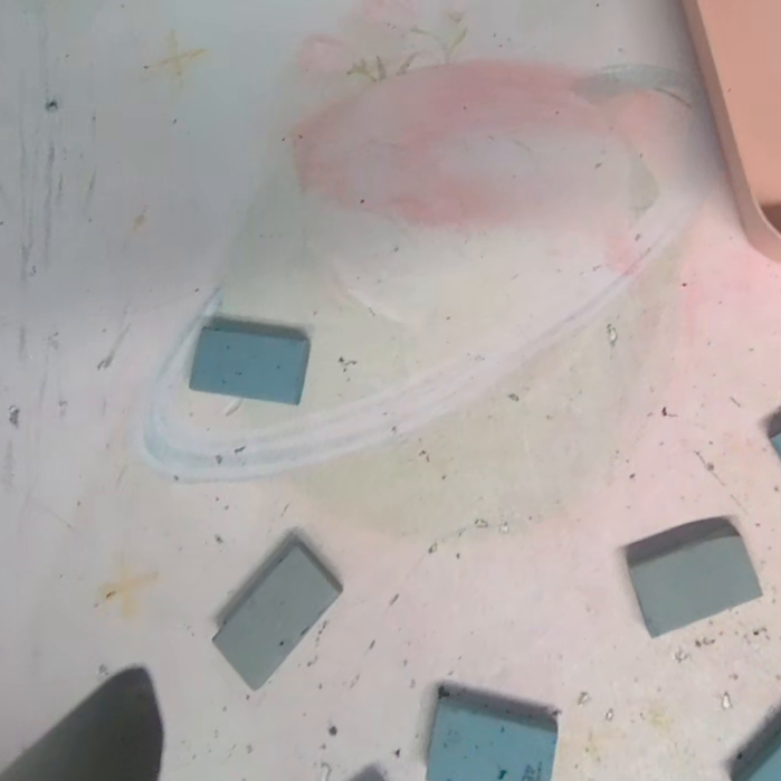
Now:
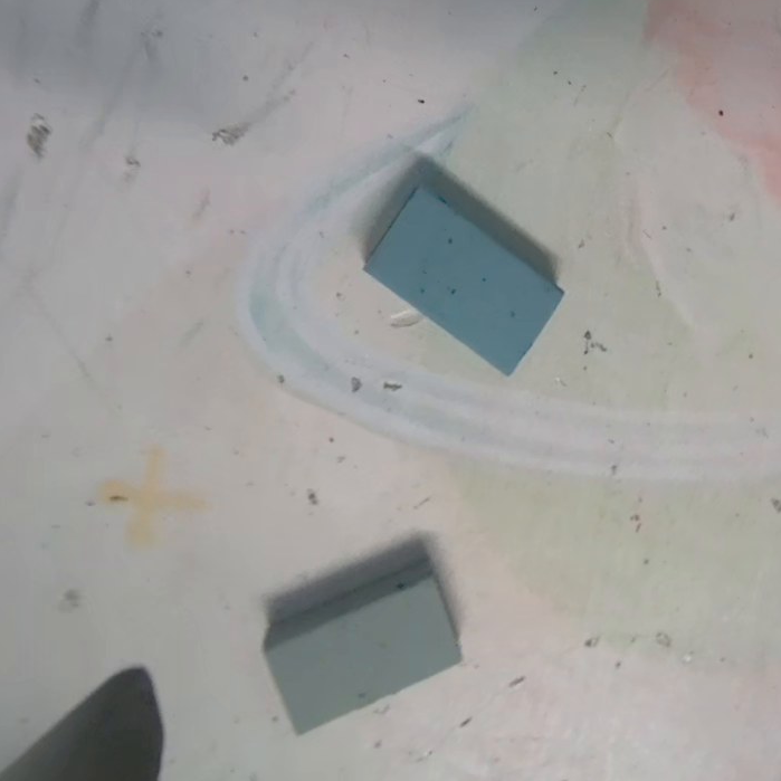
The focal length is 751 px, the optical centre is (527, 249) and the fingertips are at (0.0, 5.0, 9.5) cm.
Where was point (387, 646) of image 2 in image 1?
[284, 601]
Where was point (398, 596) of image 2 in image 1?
[279, 566]
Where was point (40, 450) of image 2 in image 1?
[61, 586]
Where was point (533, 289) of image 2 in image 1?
[287, 347]
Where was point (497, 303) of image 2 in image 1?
[266, 364]
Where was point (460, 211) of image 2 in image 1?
[231, 330]
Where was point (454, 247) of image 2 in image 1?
[231, 349]
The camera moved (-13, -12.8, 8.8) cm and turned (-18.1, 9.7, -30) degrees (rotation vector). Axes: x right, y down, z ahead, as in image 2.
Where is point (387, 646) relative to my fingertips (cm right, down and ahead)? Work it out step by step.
Same point in image 1: (284, 601)
Lens distortion: small
Corrected for the turn = (284, 601) rotated by (18.1, -9.7, 30) degrees = (70, 169)
Shift in y = 169 − 646 = -477 px
Pixels from centre = 169 − 249 = -80 px
Depth = (focal length × move down − pixels from centre × move ahead) / shift = (751 × (-12.8) − (-80) × 8.8) / (-477) = (-9612.8 − (-704)) / (-477) = -8908.8 / (-477) = 18.7 cm
Right of the camera ≈ -3.5 cm
Down from the camera ≈ 9.2 cm
From the fingertips = (right, down, depth) − fingertips = (-3.5, 9.2, 18.7) − (0.0, 5.0, 9.5) = (-3.5, 4.2, 9.2) cm
Between the fingers? no
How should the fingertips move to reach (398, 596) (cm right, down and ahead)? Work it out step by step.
Same point in image 1: (279, 566)
Lens distortion: small
Corrected for the turn = (279, 566) rotated by (18.1, -9.7, 30) degrees = (78, 136)
Shift in y = 136 − 596 = -460 px
Pixels from centre = 136 − 249 = -113 px
Depth = (focal length × move down − pixels from centre × move ahead) / shift = (751 × (-12.8) − (-113) × 8.8) / (-460) = (-9612.8 − (-994.4)) / (-460) = -8618.4 / (-460) = 18.7 cm
Right of the camera ≈ -3.2 cm
Down from the camera ≈ 8.0 cm
From the fingertips = (right, down, depth) − fingertips = (-3.2, 8.0, 18.7) − (0.0, 5.0, 9.5) = (-3.2, 3.0, 9.2) cm
Between the fingers? no
